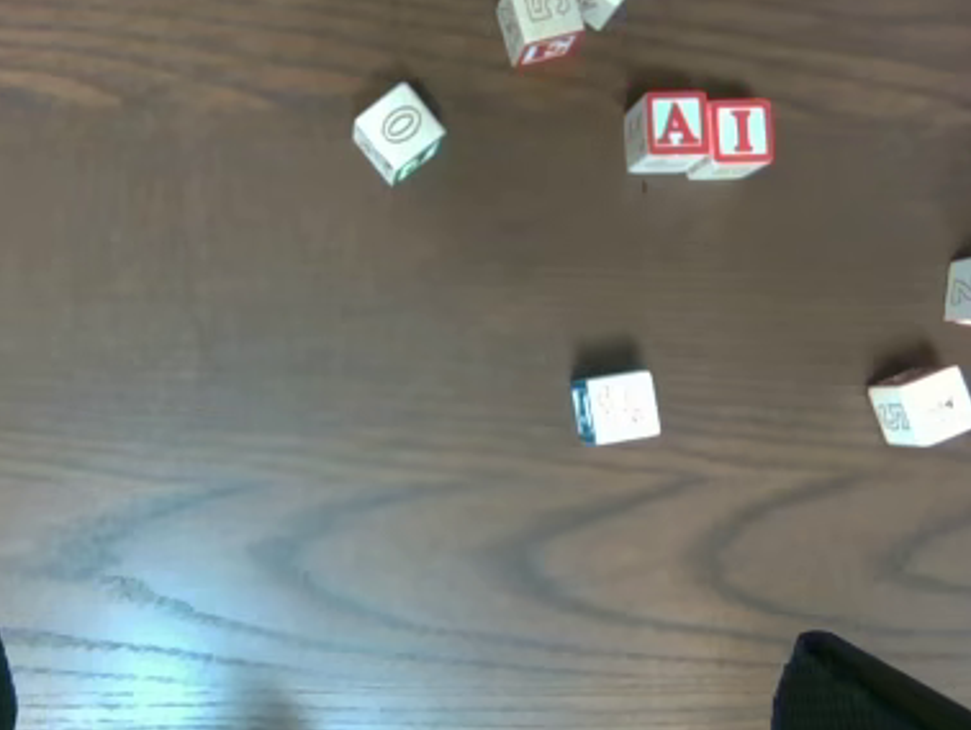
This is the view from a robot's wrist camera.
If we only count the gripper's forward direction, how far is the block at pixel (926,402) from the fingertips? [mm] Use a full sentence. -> Looking down the gripper's axis, the fingertips are behind the block at pixel (926,402) by 274 millimeters.
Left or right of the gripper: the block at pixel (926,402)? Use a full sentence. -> The side of the gripper that the block at pixel (926,402) is on is the right.
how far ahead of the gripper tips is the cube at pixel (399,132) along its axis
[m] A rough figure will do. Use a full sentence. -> The axial distance from the jaws to the cube at pixel (399,132) is 0.32 meters.
